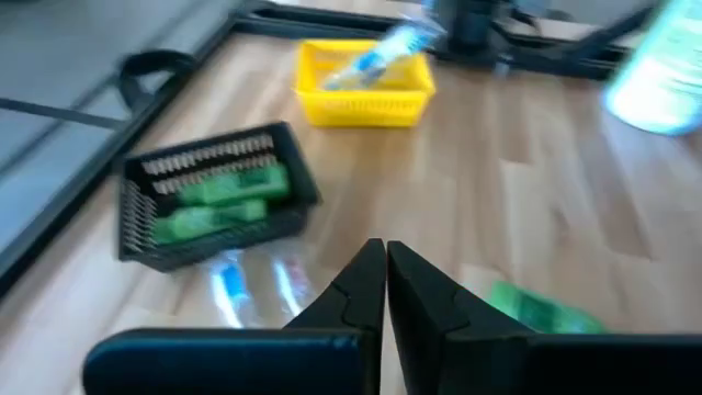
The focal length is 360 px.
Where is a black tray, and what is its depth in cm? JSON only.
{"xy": [161, 170], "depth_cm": 33.2}
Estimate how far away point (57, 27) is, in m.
2.27
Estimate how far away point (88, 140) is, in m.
1.62
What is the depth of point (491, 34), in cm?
51.7
